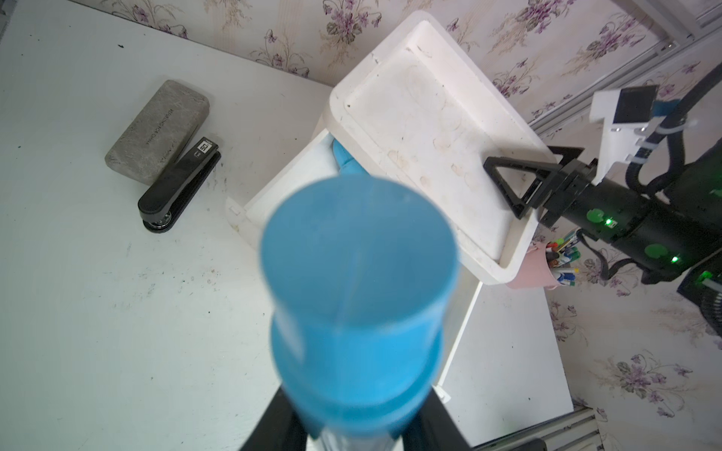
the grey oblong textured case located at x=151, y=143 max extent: 15.9 cm
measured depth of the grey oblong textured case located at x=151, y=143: 36.4 cm
